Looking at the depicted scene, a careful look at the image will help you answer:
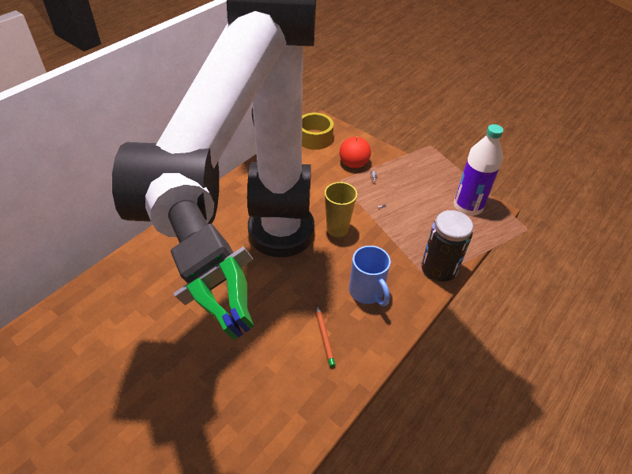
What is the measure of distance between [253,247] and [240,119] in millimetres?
412

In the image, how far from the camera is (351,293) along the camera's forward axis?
100.2 cm

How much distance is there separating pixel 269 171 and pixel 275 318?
0.907 feet

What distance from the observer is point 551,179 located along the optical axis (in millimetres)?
2442

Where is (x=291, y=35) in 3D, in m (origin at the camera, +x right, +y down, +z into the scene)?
(-0.035, -0.281, 0.713)

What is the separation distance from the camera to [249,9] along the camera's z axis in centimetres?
68.6

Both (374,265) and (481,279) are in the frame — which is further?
(481,279)

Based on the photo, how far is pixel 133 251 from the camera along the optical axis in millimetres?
1067

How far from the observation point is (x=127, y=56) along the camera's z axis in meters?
0.956

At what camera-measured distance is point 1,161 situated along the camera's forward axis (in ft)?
2.844

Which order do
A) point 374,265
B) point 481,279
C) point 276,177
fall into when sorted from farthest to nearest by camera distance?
1. point 481,279
2. point 374,265
3. point 276,177

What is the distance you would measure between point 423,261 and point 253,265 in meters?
0.347

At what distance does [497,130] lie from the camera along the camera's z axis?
1.026 metres

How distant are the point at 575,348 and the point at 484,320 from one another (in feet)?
1.062

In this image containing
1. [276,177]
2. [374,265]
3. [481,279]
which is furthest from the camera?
[481,279]

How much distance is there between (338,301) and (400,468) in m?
0.815

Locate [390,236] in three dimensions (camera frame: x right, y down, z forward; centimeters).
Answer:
(16.3, -0.1, 111.7)

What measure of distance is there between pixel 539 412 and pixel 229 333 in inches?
58.62

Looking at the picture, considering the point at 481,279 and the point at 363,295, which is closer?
the point at 363,295

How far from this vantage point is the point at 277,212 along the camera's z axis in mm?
990

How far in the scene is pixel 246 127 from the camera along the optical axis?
4.398 ft

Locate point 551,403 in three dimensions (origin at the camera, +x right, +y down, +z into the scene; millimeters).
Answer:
(781, 551, 1693)
